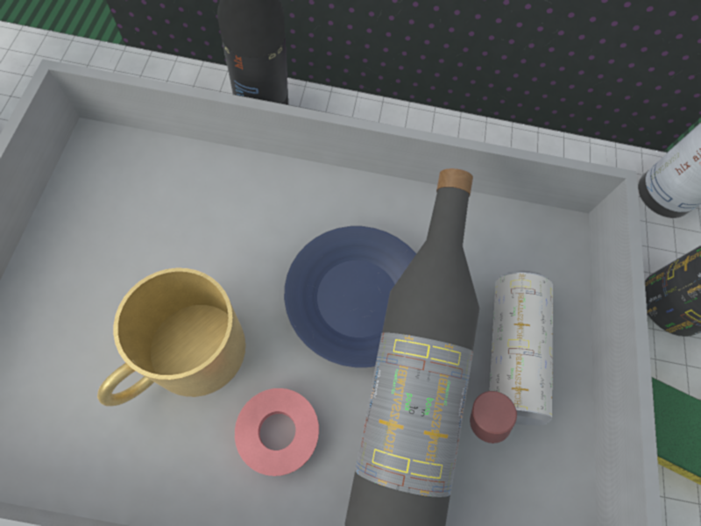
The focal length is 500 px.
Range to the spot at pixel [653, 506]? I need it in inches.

14.8 inches

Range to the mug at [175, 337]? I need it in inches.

18.3 inches

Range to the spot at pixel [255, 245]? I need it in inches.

20.2 inches

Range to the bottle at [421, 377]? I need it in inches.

14.7 inches

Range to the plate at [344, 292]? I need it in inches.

19.5 inches

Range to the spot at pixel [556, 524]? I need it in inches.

17.0 inches

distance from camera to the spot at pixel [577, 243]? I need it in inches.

21.3 inches

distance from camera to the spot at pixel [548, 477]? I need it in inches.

17.6 inches

